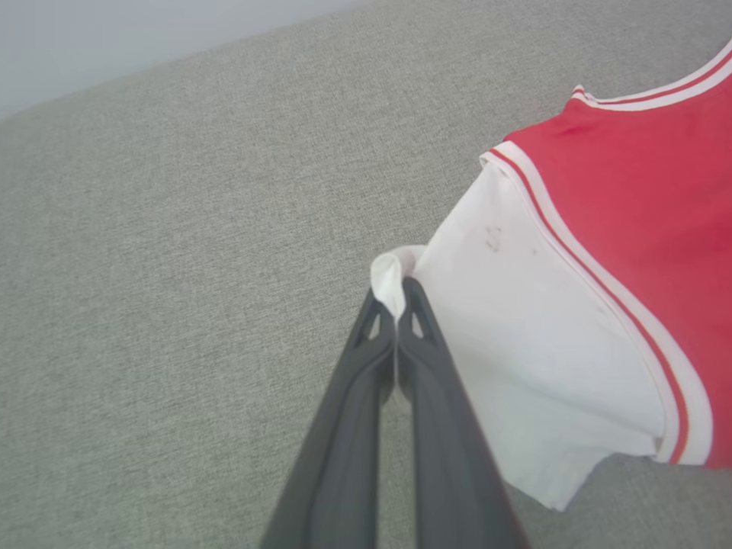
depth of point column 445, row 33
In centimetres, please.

Along the camera's viewing axis, point column 445, row 33 is 26.8 centimeters out.

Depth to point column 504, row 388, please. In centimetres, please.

Looking through the camera, point column 504, row 388 is about 13.6 centimeters away.

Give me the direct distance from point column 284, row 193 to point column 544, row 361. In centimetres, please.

Taking depth into account, point column 284, row 193 and point column 544, row 361 are 16.3 centimeters apart.

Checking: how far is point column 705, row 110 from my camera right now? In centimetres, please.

The z-distance from the camera to point column 705, row 110 is 18.8 centimeters.

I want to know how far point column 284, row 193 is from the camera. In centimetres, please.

The camera's distance to point column 284, row 193 comes out to 21.9 centimeters.

